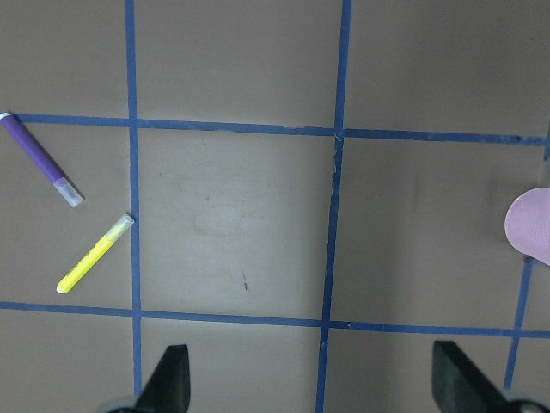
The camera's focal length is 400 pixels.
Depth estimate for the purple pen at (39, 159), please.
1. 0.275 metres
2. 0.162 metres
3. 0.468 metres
3. 0.468 metres
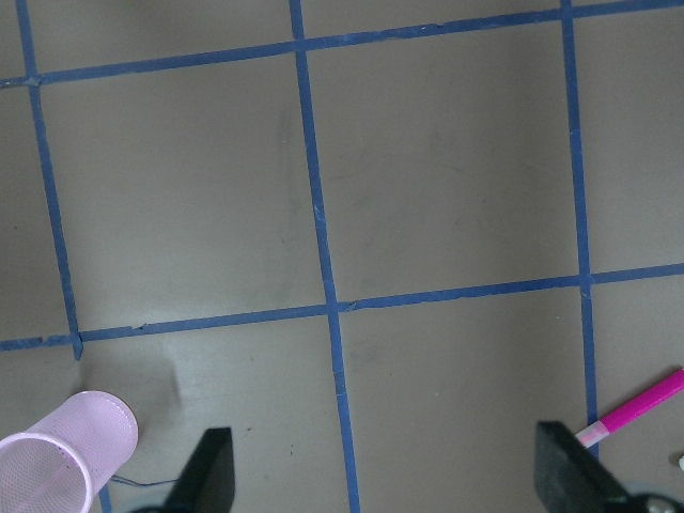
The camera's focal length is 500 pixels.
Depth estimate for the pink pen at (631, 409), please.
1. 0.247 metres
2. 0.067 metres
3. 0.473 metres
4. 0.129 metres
3. 0.473 metres
